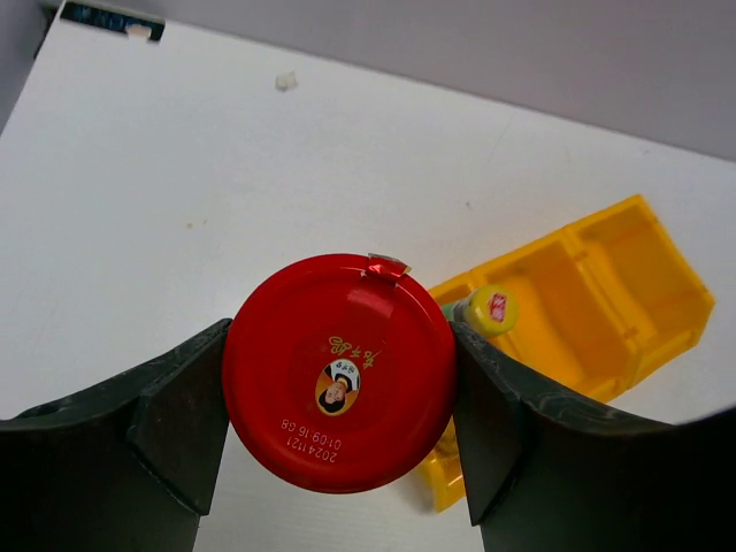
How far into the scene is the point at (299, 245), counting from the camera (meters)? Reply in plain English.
The camera sees the point at (299, 245) at a depth of 0.480 m.
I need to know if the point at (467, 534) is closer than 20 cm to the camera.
No
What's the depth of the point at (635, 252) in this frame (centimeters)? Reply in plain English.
Seen from the camera, the point at (635, 252) lies at a depth of 52.3 cm.
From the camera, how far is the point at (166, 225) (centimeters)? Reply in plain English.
The z-distance from the camera to the point at (166, 225) is 45.8 cm.
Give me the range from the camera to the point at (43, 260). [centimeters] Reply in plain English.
The estimated depth of the point at (43, 260) from the camera is 42.3 cm.
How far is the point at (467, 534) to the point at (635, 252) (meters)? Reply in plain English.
As the crow flies, the point at (467, 534) to the point at (635, 252) is 0.364 m.
